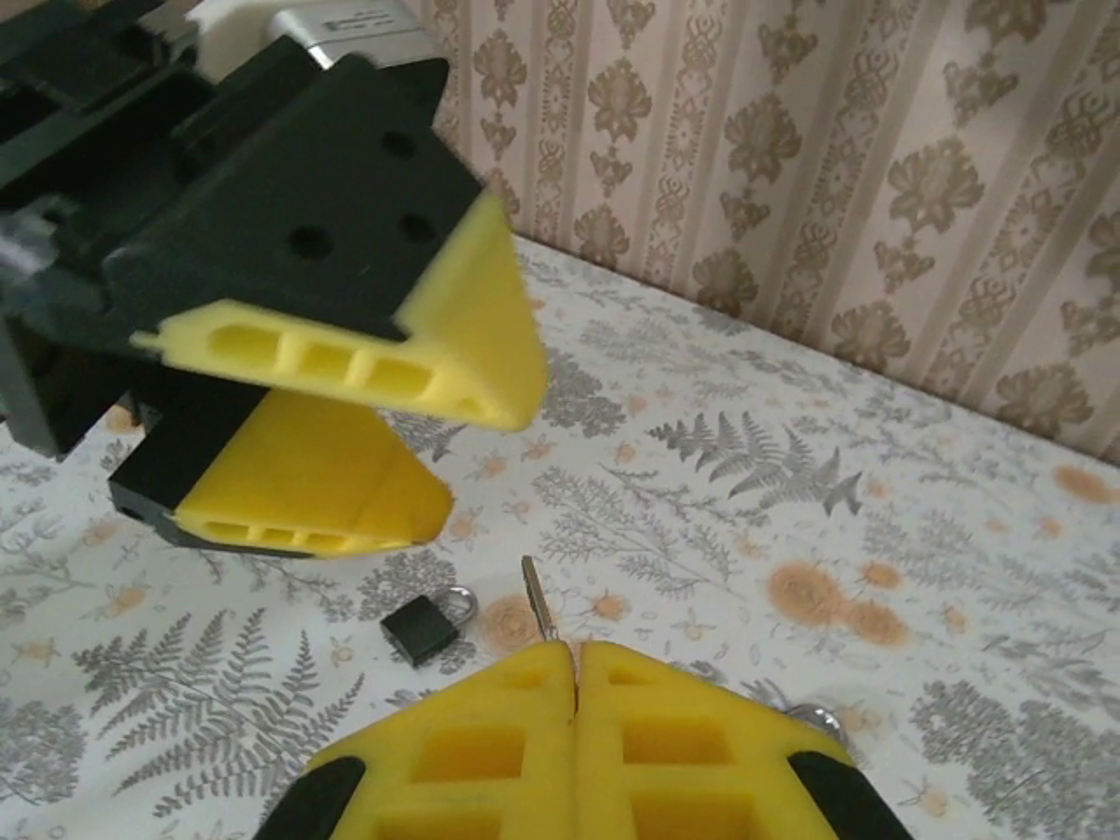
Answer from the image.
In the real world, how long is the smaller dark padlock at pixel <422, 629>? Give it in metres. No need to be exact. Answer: 0.05 metres
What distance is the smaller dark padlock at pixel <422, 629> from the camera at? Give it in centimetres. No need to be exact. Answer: 36 centimetres
